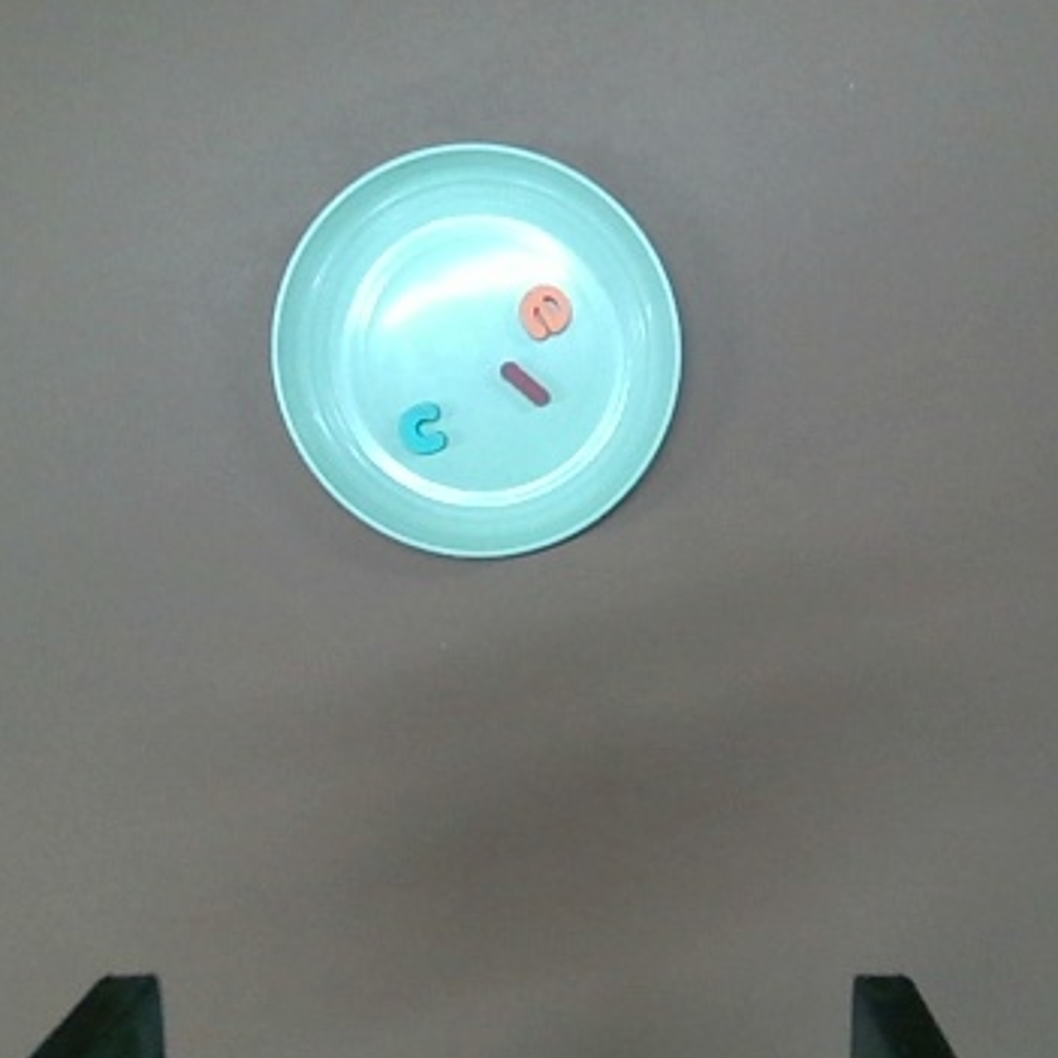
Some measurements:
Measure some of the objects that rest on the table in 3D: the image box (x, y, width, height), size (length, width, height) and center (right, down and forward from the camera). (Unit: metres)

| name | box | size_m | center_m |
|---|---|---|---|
| blue plate | [271, 145, 410, 413] | [0.194, 0.192, 0.020] | [-0.025, -0.086, 0.584] |

